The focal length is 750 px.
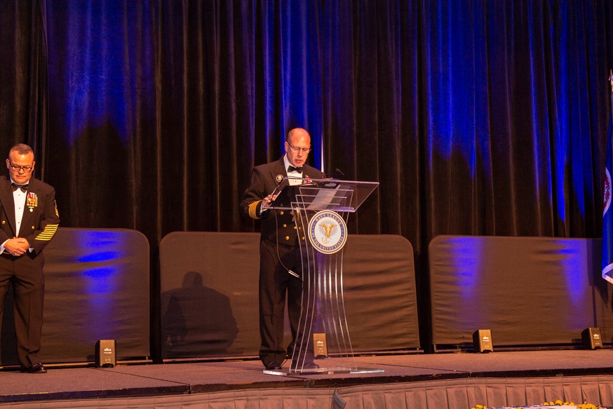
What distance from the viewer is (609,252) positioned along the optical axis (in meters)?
7.15

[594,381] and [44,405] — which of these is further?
[594,381]

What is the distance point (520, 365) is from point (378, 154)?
2829mm

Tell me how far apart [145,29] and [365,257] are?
2751 millimetres

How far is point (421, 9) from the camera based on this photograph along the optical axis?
754 cm

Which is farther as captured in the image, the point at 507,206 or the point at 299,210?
the point at 507,206

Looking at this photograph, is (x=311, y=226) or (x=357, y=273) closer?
(x=311, y=226)

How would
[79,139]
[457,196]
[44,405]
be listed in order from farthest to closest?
[457,196], [79,139], [44,405]

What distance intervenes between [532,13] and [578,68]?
79 cm

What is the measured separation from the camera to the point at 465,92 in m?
7.64

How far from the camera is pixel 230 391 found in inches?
153

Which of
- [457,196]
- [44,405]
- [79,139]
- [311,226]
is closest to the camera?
[44,405]

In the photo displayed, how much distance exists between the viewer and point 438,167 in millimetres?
7440

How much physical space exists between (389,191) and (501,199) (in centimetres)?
131

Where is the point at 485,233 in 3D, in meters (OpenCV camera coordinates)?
(1.80, 0.29, 7.55)

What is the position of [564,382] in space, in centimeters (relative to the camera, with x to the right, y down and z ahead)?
(157, 108, 455)

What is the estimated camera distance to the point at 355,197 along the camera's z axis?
435cm

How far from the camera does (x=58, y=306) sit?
5644 millimetres

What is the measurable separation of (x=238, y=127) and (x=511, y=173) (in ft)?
9.53

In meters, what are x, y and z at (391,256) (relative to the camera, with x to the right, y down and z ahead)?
(0.76, 0.47, 6.72)

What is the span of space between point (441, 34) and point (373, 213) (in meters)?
2.04

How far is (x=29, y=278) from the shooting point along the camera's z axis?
5.21m

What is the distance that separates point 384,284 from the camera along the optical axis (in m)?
6.64
